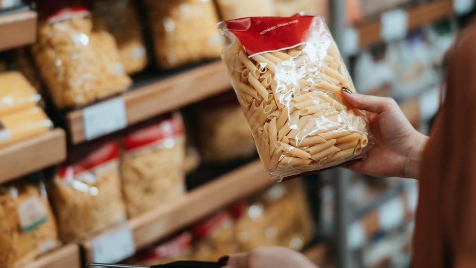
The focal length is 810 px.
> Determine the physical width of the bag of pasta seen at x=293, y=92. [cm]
about 13.9 centimetres
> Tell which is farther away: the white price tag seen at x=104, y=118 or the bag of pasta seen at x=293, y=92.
the white price tag
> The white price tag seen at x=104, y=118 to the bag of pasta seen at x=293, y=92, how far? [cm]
about 38.6 centimetres
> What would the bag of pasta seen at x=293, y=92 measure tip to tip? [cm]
about 21.1 centimetres
